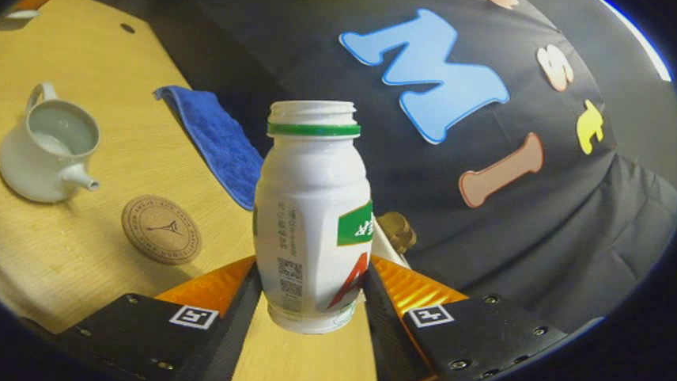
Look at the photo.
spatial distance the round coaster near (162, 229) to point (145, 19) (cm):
55.9
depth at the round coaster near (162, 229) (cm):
16.7
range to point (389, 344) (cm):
7.8
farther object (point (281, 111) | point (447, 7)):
point (447, 7)
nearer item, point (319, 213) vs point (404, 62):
point (319, 213)
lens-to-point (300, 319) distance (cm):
12.2
